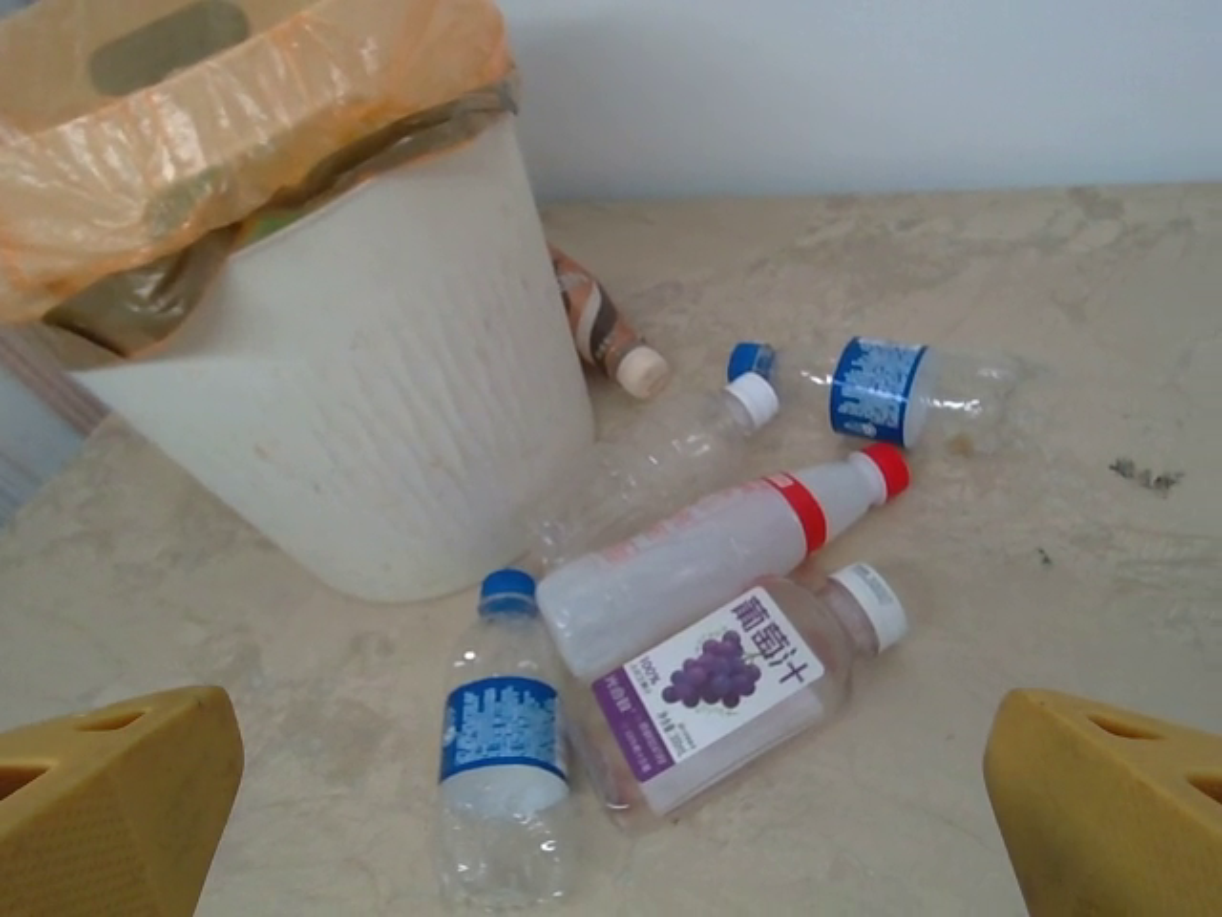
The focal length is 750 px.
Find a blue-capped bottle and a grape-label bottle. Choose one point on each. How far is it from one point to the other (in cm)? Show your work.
Blue-capped bottle: at (506, 851), depth ≈ 29.9 cm
Grape-label bottle: at (749, 677), depth ≈ 32.7 cm
Gap in the image plane ≈ 11.9 cm
Depth gap = 32.7 - 29.9 = 2.8 cm
Straight-line distance = √(gap in the image plane² + depth gap²) = √(11.9² + 2.8²) = 12.2 cm
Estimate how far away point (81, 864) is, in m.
0.07
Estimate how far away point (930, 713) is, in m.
0.34
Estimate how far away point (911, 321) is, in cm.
49.8
